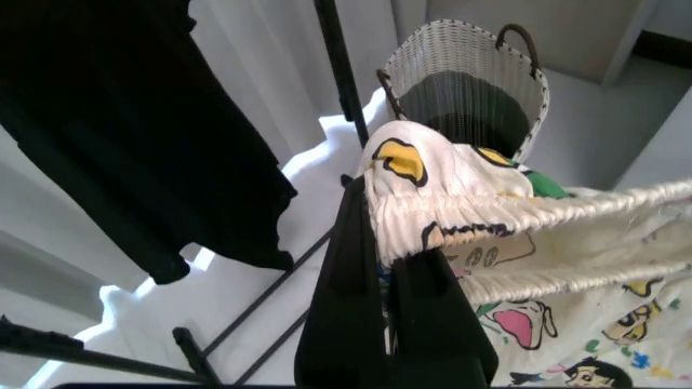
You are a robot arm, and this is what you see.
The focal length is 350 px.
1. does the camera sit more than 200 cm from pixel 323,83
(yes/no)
no
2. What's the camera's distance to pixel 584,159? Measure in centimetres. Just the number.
109.7
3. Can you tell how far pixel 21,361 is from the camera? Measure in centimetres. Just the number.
97.9
